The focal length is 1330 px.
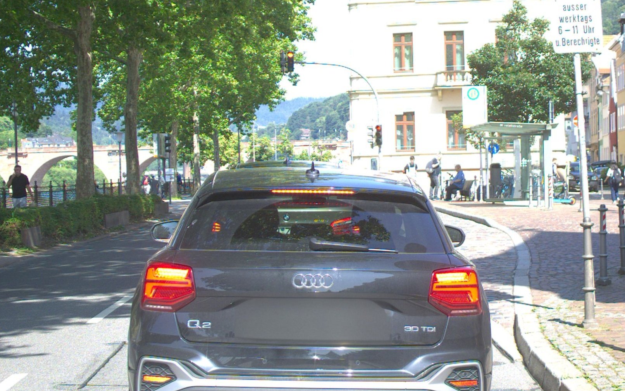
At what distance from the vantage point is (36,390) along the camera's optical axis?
29.4 ft

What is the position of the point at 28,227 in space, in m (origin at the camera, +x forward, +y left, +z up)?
(27.92, 5.95, -0.67)

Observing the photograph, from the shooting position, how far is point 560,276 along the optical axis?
53.9ft

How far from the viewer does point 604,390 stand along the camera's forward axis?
8.12 m

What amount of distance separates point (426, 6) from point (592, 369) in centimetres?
6196

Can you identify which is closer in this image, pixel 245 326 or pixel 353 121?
pixel 245 326

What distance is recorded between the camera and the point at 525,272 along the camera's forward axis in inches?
684

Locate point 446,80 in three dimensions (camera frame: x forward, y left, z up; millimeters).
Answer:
(69659, -7029, 5985)

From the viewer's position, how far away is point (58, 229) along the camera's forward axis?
3048 centimetres

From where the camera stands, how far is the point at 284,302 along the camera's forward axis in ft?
19.5

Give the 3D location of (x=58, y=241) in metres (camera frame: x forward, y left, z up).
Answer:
(29.71, 5.67, -1.02)

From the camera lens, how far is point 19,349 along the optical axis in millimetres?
11124

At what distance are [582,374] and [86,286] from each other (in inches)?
397

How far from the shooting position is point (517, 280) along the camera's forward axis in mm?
16390

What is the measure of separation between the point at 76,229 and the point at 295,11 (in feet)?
48.5

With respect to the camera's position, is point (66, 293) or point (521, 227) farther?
point (521, 227)

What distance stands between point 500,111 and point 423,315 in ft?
127

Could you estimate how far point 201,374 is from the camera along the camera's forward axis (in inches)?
234

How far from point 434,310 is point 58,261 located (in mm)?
18645

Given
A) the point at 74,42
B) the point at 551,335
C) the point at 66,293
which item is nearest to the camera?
the point at 551,335

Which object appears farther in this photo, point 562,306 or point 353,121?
point 353,121

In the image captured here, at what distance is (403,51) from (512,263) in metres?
52.1

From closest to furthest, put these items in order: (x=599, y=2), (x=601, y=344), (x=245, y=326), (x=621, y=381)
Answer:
(x=245, y=326), (x=621, y=381), (x=601, y=344), (x=599, y=2)
